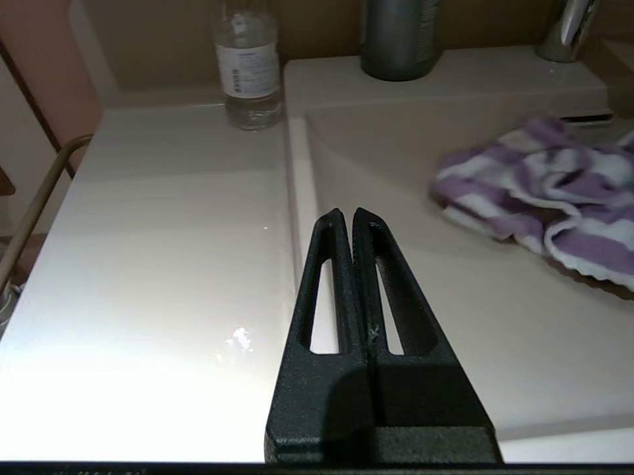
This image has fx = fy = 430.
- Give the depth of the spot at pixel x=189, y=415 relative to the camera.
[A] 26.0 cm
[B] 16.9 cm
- A
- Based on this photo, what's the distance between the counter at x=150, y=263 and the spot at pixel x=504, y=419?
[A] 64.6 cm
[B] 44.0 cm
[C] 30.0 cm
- C
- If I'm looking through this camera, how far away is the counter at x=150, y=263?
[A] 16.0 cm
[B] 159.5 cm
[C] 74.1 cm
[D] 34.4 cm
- D
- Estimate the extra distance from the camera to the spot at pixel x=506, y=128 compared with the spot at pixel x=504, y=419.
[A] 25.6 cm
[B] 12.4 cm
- B
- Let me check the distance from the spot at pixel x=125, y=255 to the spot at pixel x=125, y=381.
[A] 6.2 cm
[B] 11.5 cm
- B
